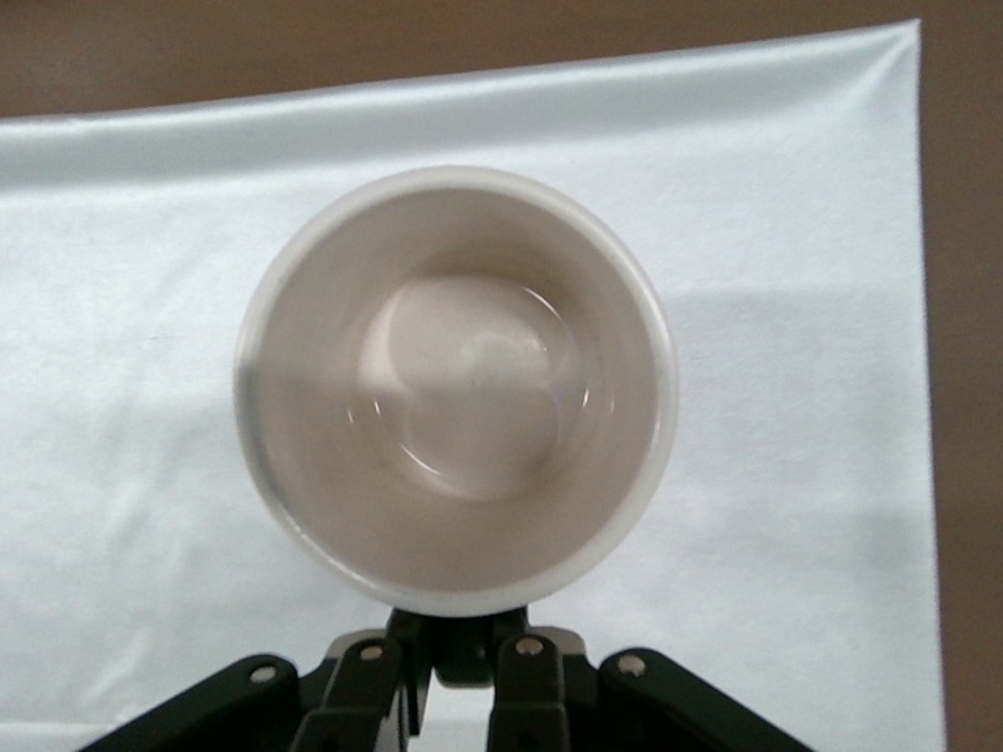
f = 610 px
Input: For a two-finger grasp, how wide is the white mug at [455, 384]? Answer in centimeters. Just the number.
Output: 10.1
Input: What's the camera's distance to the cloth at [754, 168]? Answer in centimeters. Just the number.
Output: 28.6
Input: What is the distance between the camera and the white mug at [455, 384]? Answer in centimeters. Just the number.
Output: 20.3
